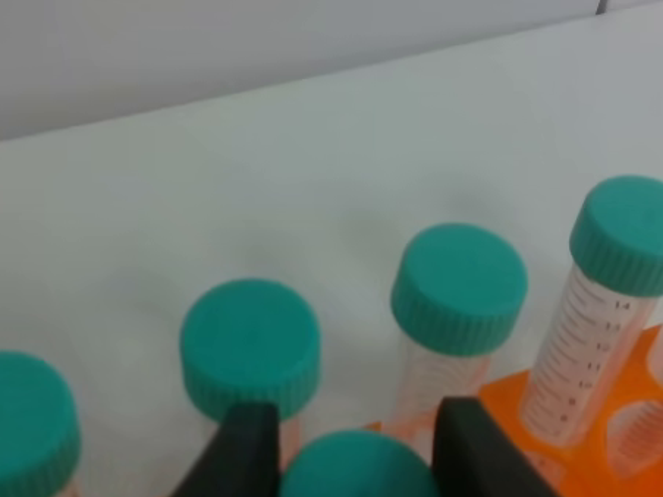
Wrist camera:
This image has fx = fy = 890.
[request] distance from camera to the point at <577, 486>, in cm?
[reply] Approx. 19.7 centimeters.
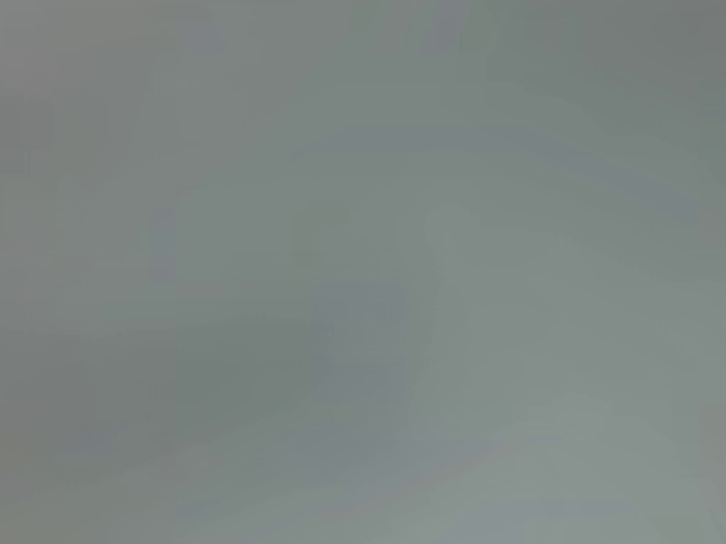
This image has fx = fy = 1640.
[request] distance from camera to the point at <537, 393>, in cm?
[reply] Approx. 39.5 centimeters.
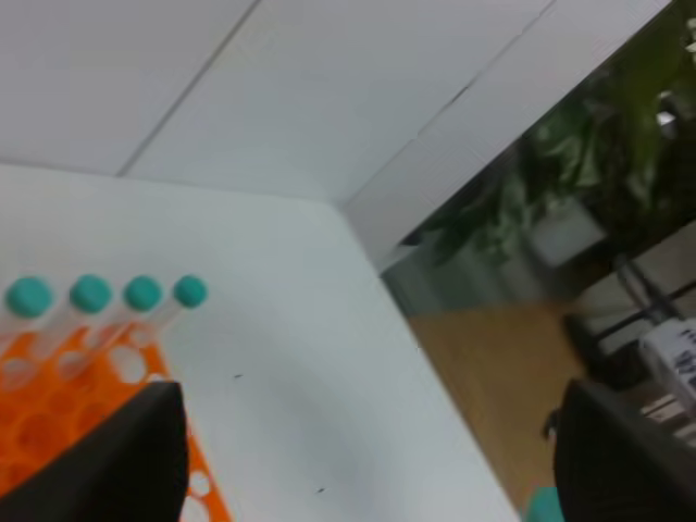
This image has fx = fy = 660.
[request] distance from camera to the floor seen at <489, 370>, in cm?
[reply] Approx. 272.3 centimeters.
